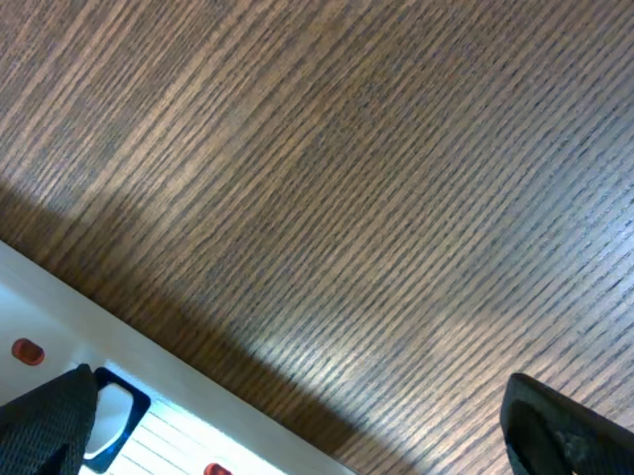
Operator: Which has the lower depth value, the spot at (528, 397) or the spot at (531, 248)? Tell me briefly.
Robot: The spot at (528, 397) is closest.
Operator: Find the depth of the spot at (235, 224). Answer in centimeters. A rough figure will do. Tell me briefly.
Robot: Somewhere near 11 centimeters.
Operator: Checking: how far is the spot at (234, 300) from my camera right now? Answer in centimeters. A rough figure will do. Tell me briefly.
Robot: I'd say 11 centimeters.
Operator: Along the viewing direction, how far away is the spot at (196, 354)? Answer in centimeters. A rough figure will do. Tell me briefly.
Robot: Somewhere near 12 centimeters.
Operator: Please compute the straight-line distance between the spot at (196, 354) and the spot at (205, 281). Answer in centimeters. A rough figure will do. Tell me briefly.
Robot: My estimate is 2 centimeters.
Operator: Please tell me the depth of the spot at (281, 380) as seen from the camera. Answer in centimeters. A rough figure will do. Tell me briefly.
Robot: 12 centimeters or so.
Operator: Tell me the distance from the viewpoint to the spot at (205, 281). Answer in centimeters. A rough figure will do. Tell me briefly.
Robot: That's 11 centimeters.
